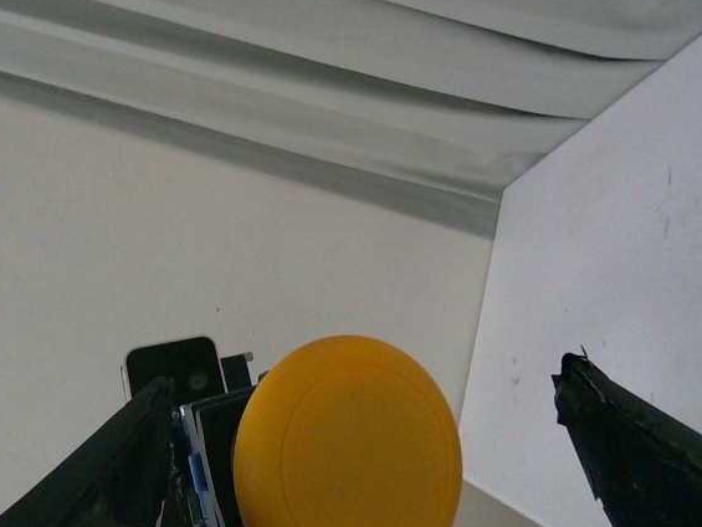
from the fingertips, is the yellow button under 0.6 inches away no
